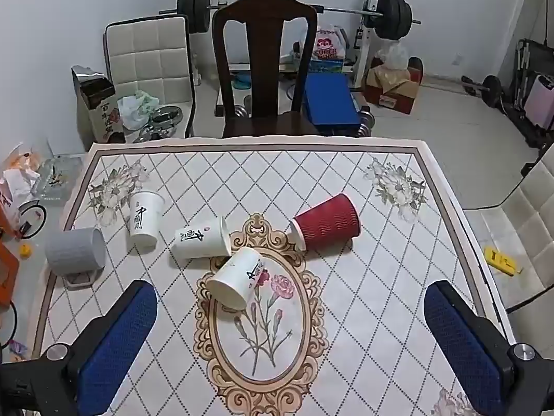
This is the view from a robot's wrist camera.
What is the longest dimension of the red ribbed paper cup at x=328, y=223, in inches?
5
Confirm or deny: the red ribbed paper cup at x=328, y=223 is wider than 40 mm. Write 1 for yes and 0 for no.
1
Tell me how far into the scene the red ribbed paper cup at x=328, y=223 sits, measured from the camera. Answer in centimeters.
55
